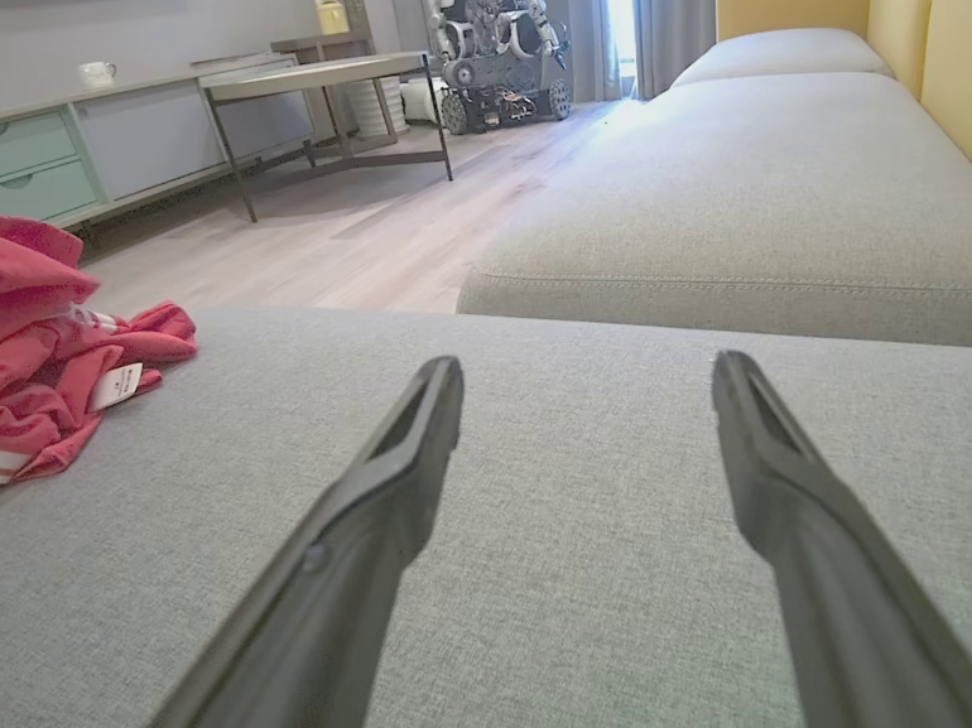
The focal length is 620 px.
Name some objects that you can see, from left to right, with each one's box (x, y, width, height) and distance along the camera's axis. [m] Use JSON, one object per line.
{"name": "coffee table", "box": [202, 52, 251, 171], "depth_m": 1.974}
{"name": "wooden side table", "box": [270, 32, 104, 32], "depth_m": 2.927}

